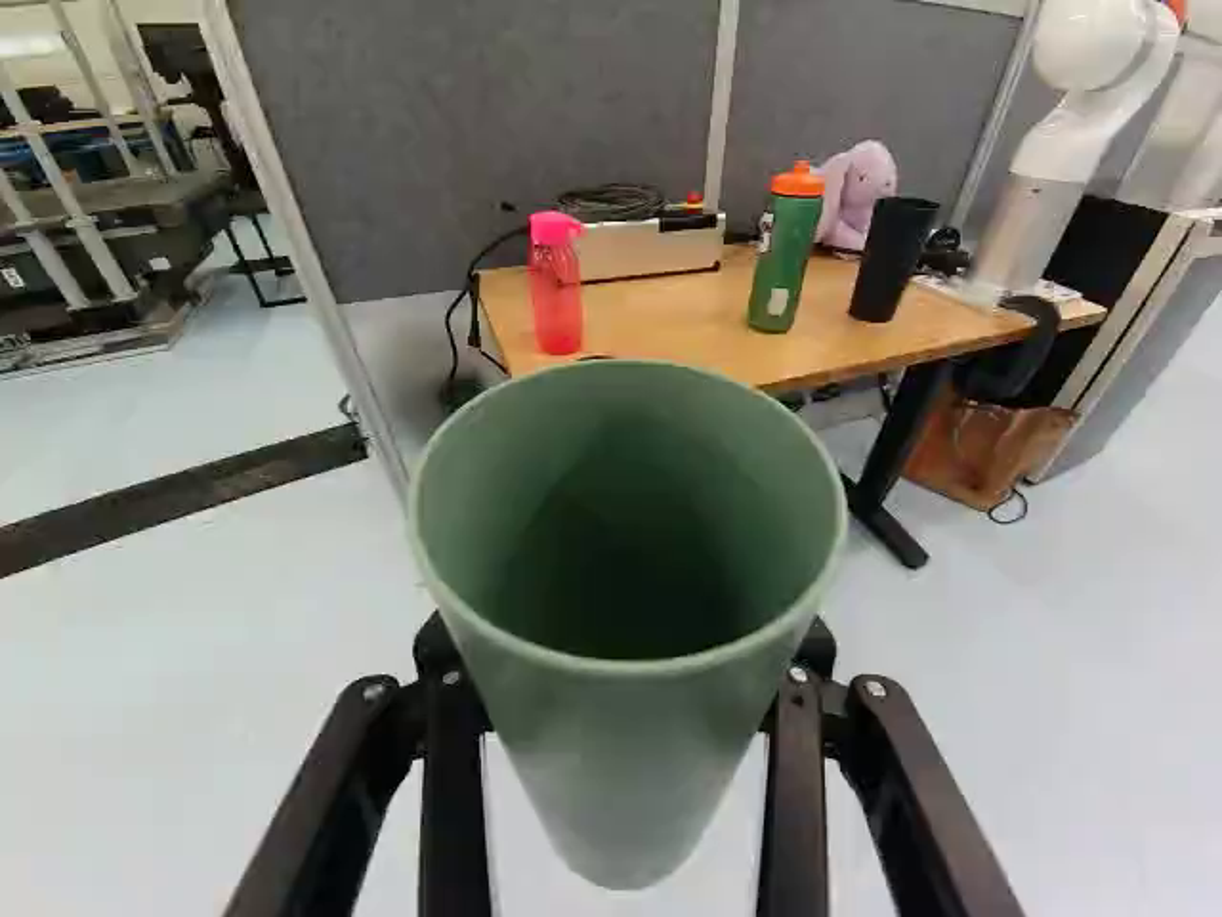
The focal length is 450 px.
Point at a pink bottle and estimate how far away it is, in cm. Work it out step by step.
Location: (556, 287)
Opposite edges: (527, 282), (579, 282)
Size in the image = 579 - 527 = 52 px
Real size ≈ 6.8 cm
Distance = focal length × real size / size in the image = 450 × 6.8 / 52 = 58.8 cm
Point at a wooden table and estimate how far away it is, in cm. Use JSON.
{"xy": [669, 337], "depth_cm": 70.0}
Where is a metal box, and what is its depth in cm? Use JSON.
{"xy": [650, 249], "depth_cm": 89.1}
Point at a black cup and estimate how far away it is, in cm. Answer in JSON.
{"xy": [892, 264], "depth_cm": 69.5}
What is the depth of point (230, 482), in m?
1.505
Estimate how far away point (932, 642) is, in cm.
110.1
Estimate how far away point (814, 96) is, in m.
1.022
